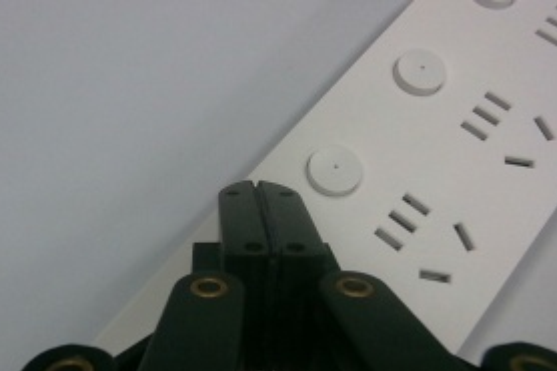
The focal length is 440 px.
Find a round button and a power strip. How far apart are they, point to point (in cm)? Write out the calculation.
Round button: at (419, 69), depth ≈ 12.6 cm
Power strip: at (431, 159), depth ≈ 12.0 cm
Gap across the image ≈ 2.8 cm
Depth gap = 12.6 − 12.0 = 0.6 cm
Distance = √(gap across the image² + depth gap²) = √(2.8² + 0.6²) = 2.9 cm
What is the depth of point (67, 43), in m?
0.173
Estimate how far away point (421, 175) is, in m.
0.118
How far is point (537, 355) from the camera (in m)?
0.062
